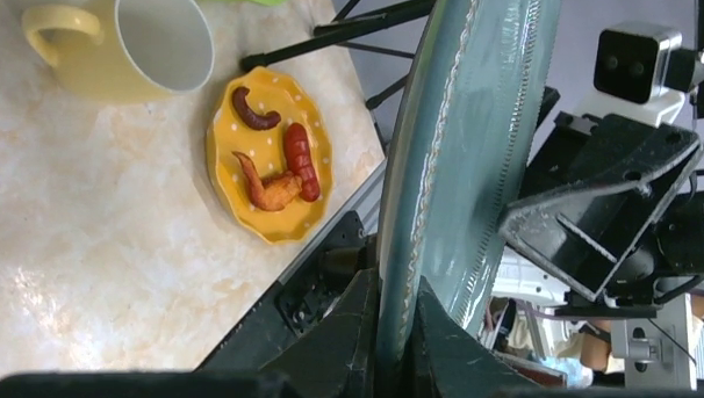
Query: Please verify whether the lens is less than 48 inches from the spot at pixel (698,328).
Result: yes
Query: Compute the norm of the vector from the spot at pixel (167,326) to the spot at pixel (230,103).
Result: about 9.0 inches
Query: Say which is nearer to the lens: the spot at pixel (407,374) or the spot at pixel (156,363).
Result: the spot at pixel (407,374)
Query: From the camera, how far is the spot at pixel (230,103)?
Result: about 21.0 inches
